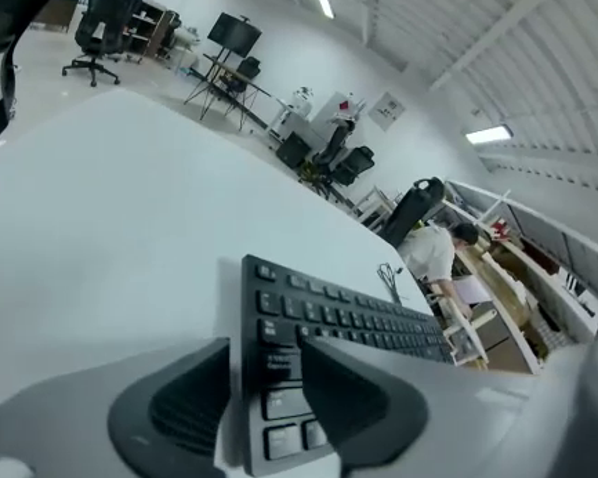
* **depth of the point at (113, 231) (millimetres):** 108
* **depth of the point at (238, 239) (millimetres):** 194
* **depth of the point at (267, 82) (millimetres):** 3769
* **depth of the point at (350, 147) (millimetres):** 3824
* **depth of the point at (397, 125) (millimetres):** 3532
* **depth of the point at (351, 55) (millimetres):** 3302
